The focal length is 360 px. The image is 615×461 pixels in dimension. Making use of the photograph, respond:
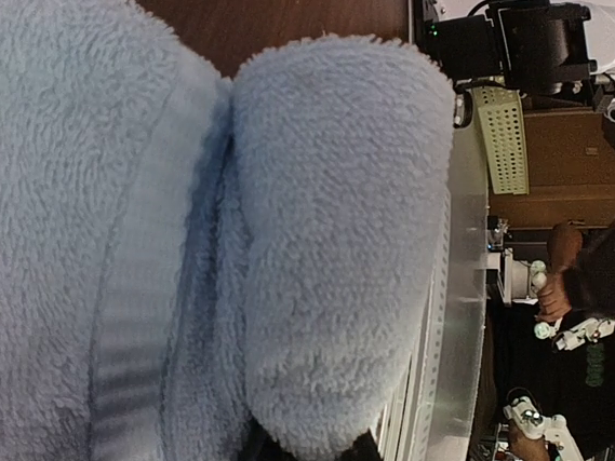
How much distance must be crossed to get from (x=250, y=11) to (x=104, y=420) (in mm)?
130

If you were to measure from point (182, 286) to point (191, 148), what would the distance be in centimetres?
3.2

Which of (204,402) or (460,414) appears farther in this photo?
(460,414)

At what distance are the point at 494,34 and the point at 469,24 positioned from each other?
0.03 m

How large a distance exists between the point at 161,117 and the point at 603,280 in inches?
6.28

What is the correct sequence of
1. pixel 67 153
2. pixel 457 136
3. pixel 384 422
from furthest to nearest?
pixel 457 136
pixel 384 422
pixel 67 153

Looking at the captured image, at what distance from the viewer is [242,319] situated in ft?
0.26

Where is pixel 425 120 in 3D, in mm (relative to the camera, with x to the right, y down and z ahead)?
(26, -24, 75)

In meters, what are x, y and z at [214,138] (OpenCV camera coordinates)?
(-0.022, -0.022, 0.083)

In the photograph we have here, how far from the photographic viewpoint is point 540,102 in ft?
6.79

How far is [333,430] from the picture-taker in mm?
71

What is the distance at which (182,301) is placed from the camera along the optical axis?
0.262ft

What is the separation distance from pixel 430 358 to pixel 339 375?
24.4 cm

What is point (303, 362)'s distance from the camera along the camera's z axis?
0.243 ft

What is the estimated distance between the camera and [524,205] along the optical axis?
211.3 cm

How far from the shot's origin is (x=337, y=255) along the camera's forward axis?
0.07 metres

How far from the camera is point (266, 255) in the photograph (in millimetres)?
76

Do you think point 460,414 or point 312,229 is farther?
point 460,414

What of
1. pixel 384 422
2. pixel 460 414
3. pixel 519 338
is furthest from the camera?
pixel 519 338

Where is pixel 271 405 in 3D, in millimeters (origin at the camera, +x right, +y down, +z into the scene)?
(-8, 38, 73)

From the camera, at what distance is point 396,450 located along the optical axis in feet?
0.75

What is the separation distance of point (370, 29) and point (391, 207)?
184 millimetres
